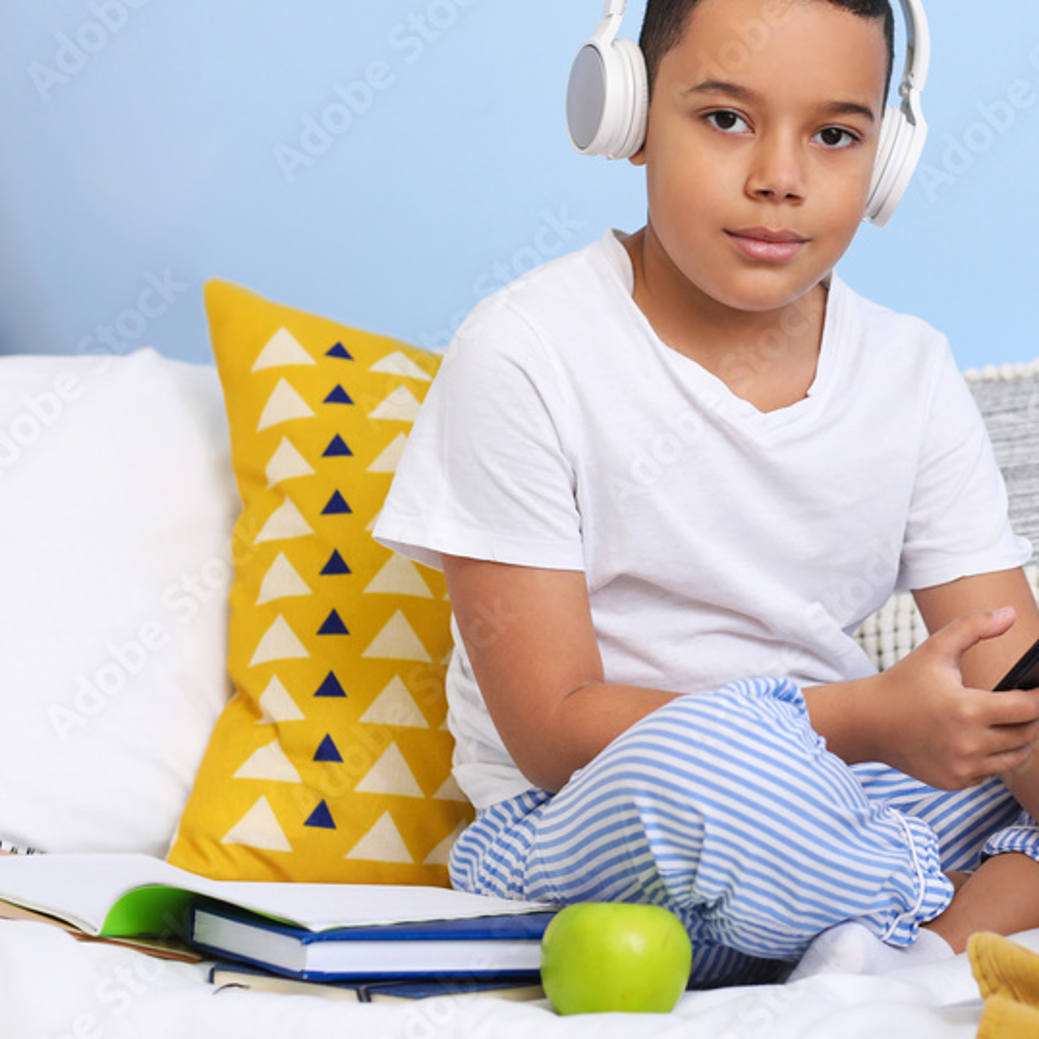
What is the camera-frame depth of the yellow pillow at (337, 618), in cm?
267.0
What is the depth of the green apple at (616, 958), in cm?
223.5
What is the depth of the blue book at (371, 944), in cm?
227.1
